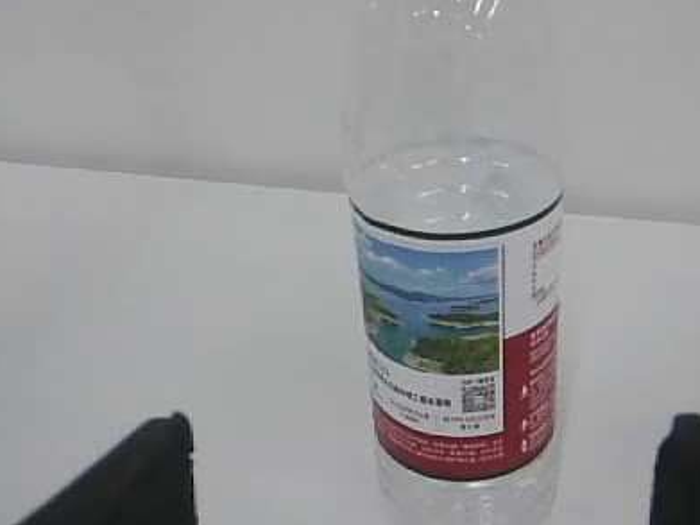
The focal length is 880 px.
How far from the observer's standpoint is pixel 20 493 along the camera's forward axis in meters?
0.350

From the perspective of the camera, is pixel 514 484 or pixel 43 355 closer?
pixel 514 484

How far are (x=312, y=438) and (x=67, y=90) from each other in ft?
1.116

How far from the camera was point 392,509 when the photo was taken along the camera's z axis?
309 mm

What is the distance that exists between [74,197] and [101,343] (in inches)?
6.64

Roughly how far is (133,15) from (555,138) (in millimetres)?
264

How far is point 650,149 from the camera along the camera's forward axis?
1.565 feet

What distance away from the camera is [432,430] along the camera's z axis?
270 millimetres

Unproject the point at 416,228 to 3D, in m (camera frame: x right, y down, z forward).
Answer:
(0.018, -0.009, 0.235)

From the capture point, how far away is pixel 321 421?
367 mm

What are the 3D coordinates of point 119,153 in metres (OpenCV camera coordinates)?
(-0.154, -0.073, 0.606)

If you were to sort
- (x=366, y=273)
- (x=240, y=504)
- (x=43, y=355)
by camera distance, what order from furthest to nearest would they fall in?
1. (x=43, y=355)
2. (x=240, y=504)
3. (x=366, y=273)

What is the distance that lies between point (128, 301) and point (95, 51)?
191 millimetres

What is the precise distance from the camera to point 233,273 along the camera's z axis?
47.5 centimetres

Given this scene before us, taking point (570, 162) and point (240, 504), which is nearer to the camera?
point (240, 504)

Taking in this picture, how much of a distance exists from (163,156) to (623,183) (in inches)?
11.75

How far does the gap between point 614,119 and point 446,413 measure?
27.0cm

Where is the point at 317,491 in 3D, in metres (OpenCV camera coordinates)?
(-0.012, 0.086, 0.332)

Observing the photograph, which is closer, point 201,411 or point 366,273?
point 366,273

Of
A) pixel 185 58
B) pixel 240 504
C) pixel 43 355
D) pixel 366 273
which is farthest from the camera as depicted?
pixel 185 58

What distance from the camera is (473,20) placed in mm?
221

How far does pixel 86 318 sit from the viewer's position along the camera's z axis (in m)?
0.453

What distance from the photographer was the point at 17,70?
597 millimetres
